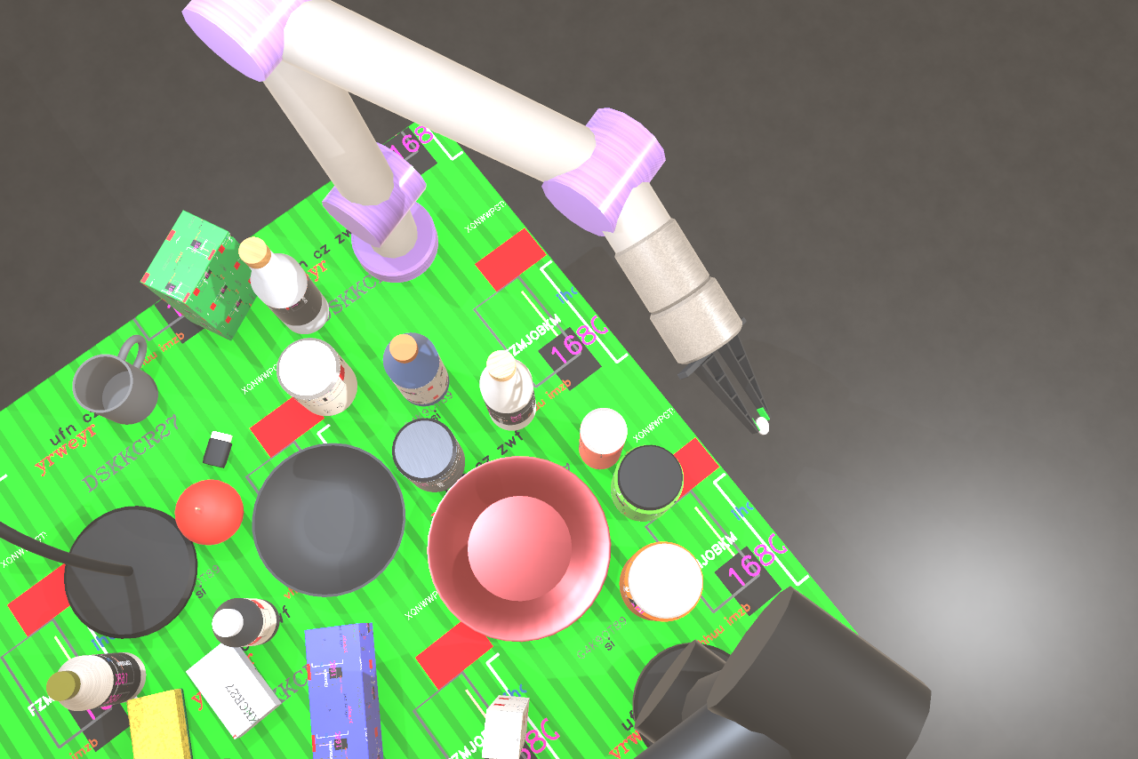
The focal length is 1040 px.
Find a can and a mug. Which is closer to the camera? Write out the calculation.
Can: at (602, 438), depth ≈ 116.3 cm
Mug: at (112, 385), depth ≈ 130.8 cm
Compare the depths: 116.3 < 130.8
Closer to the camera: can
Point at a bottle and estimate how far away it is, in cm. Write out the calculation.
Pixel: (245, 622)
Opposite edges: (245, 598), (245, 646)
Size in the image = 646 - 598 = 48 px
Physical size ≈ 5.3 cm
Depth = focal length · physical size / size in the image = 1040 · 5.3 / 48 = 114.8 cm
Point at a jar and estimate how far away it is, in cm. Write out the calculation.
Pixel: (646, 483)
Opposite edges: (618, 509), (673, 455)
Size in the image = √((673 - 618)² + (509 - 455)²) = 77 px
Physical size ≈ 9.2 cm
Depth = focal length · physical size / size in the image = 1040 · 9.2 / 77 = 124.3 cm
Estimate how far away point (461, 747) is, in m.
1.218
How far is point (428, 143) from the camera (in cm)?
138.6
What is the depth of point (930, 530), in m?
1.888
